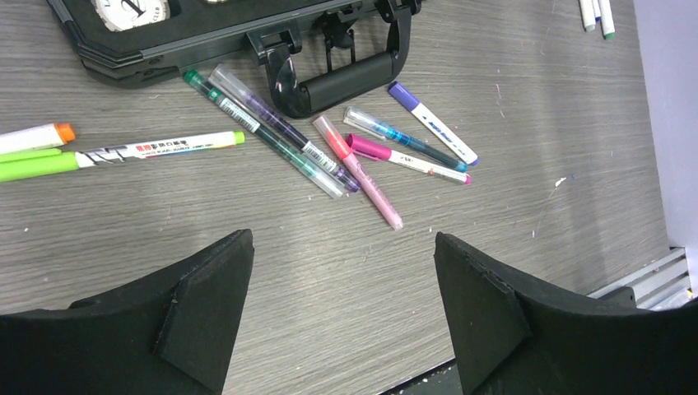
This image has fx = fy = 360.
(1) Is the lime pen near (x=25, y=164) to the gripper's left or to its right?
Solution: Left, judging by the image.
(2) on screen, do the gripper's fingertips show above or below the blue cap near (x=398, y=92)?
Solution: The gripper's fingertips appear below the blue cap near (x=398, y=92) in the 2D image.
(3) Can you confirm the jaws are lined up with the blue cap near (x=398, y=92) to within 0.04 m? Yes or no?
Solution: No.
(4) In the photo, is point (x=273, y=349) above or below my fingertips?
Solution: In the photo, point (x=273, y=349) is below the fingertips.
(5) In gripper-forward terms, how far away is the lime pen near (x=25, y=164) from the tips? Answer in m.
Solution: That'd be 0.056 m.
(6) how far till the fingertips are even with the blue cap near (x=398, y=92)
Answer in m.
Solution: 0.201 m more.
